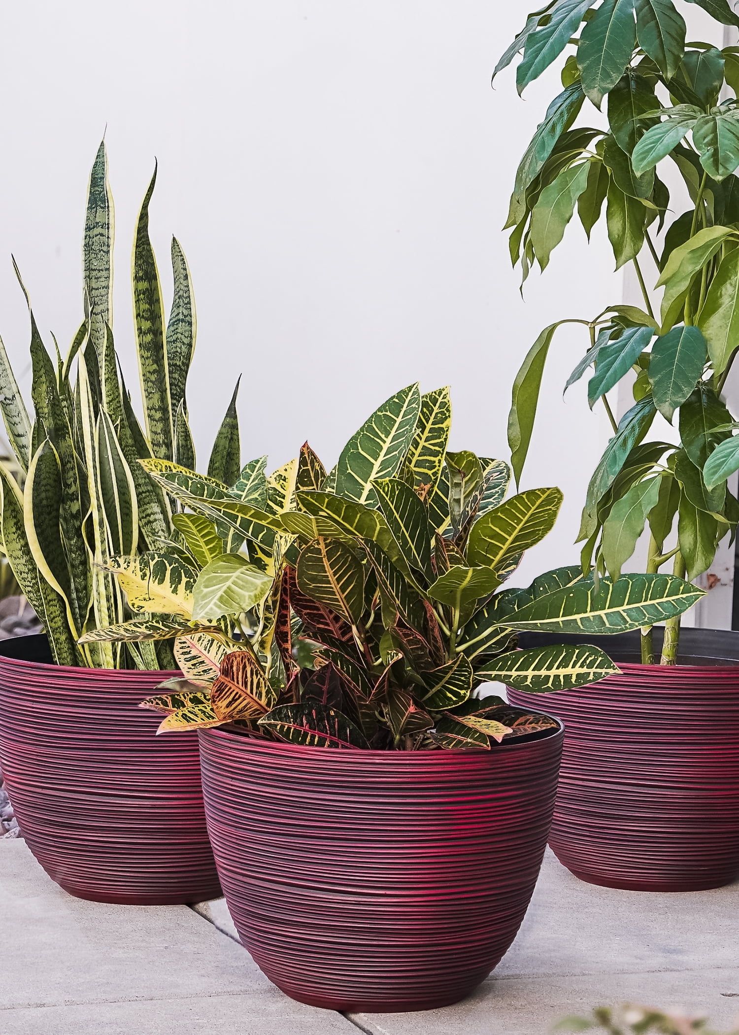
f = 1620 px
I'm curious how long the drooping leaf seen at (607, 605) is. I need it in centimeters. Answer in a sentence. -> From one end to the other, the drooping leaf seen at (607, 605) is roughly 21 centimeters.
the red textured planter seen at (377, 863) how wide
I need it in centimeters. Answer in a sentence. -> The real width of the red textured planter seen at (377, 863) is roughly 33 centimeters.
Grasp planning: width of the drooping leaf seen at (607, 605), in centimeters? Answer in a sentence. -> A grasp on the drooping leaf seen at (607, 605) requires a jaw opening of about 6 centimeters.
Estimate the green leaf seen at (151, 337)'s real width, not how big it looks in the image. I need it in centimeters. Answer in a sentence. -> To grasp the green leaf seen at (151, 337), the gripper must open about 4 centimeters.
